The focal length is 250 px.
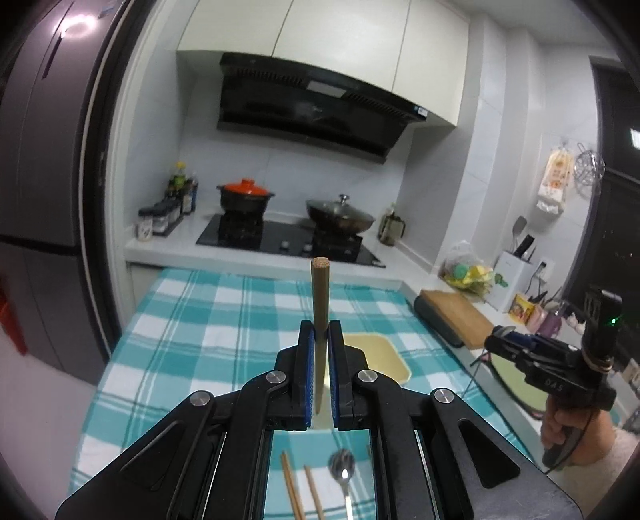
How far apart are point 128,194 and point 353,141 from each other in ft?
3.350

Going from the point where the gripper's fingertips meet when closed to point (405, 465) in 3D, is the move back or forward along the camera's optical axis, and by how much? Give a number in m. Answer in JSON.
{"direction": "back", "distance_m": 0.091}

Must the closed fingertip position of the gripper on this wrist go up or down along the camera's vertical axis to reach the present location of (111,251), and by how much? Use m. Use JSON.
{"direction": "up", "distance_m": 0.076}

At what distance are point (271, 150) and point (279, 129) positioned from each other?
14.8 centimetres

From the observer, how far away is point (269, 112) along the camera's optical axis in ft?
3.060

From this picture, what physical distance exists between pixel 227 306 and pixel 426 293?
0.643 meters

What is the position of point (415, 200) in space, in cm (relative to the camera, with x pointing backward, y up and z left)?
(-123.7, 35.1, -52.6)

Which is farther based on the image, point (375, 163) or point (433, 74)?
point (375, 163)

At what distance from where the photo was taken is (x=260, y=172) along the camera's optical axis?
118.6cm

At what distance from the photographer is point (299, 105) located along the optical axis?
3.034 ft

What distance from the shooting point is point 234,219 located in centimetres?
95.9

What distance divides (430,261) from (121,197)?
126.1cm

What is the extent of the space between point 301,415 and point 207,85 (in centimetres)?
139.0

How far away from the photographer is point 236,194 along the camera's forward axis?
0.888m

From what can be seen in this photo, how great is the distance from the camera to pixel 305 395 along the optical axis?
71 millimetres

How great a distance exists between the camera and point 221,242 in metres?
0.842

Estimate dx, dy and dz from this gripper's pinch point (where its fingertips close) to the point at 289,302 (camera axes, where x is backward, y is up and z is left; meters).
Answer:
(-0.579, -0.074, 0.084)

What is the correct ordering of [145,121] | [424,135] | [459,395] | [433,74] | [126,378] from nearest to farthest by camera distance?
[126,378] → [459,395] → [145,121] → [433,74] → [424,135]

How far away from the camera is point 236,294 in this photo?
0.677 meters

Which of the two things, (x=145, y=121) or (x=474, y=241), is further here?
(x=474, y=241)

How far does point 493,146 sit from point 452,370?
39.95 inches

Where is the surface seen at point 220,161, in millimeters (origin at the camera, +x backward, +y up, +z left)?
(-1109, 526, 495)

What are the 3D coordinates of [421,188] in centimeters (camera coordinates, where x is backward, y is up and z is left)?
(-118.5, 40.4, -54.5)

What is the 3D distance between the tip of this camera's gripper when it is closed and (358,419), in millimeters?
70

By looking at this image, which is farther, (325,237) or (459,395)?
(325,237)

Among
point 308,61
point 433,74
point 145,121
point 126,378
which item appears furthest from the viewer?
point 433,74

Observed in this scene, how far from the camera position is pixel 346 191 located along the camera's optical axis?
52.27 inches
